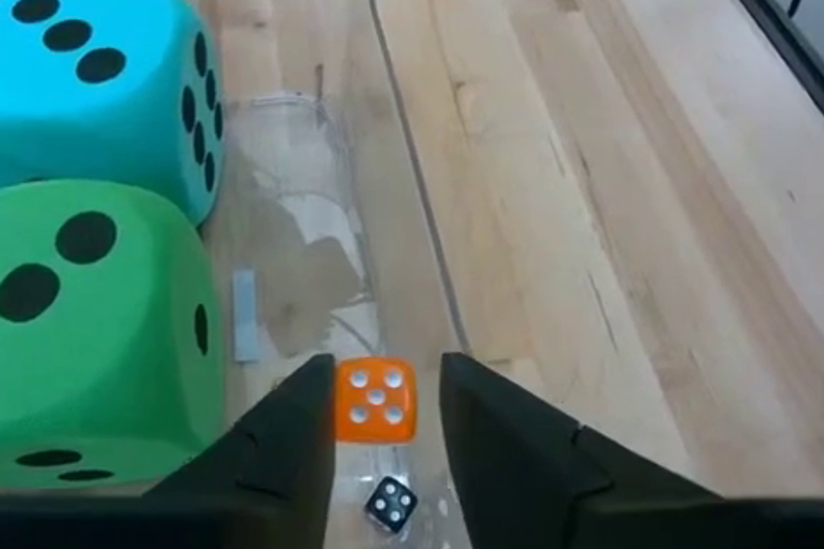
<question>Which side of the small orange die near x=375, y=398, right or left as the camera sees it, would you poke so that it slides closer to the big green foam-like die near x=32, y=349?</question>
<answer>right</answer>
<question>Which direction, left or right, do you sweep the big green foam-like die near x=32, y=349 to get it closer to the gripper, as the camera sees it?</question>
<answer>right</answer>
